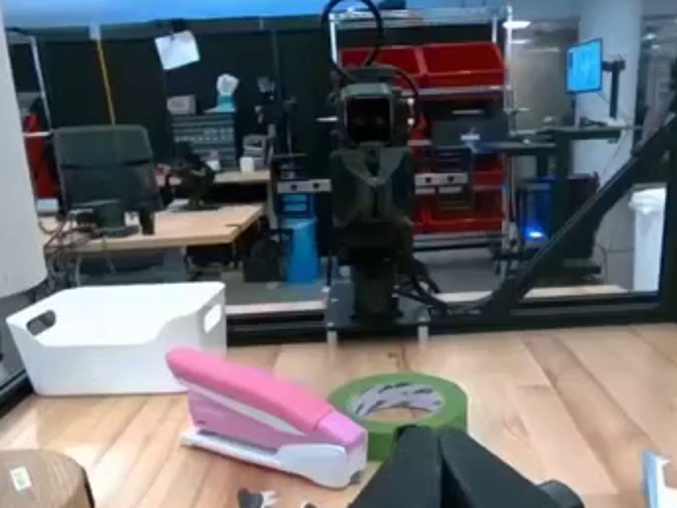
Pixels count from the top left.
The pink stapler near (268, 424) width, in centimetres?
about 6.6 cm
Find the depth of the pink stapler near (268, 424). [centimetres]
about 47.3 cm
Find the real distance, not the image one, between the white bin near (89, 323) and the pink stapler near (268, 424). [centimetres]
about 35.6 cm
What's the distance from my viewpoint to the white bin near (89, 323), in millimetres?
about 717 mm
